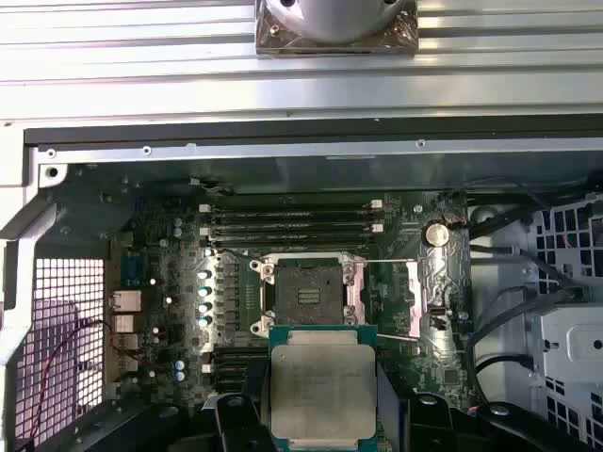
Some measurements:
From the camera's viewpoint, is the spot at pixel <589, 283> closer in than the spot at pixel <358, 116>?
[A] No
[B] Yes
[B] Yes
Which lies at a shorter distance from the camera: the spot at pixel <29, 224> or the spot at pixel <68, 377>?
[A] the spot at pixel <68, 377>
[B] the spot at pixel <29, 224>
[B] the spot at pixel <29, 224>
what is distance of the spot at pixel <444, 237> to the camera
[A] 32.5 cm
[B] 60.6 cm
[A] 32.5 cm
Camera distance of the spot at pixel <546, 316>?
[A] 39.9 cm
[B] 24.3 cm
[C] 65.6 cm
[B] 24.3 cm
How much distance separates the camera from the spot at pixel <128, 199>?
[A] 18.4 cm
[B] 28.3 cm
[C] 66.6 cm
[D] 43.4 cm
[B] 28.3 cm
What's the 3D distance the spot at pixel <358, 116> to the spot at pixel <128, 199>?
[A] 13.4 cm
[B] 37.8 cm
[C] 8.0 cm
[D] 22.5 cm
[D] 22.5 cm
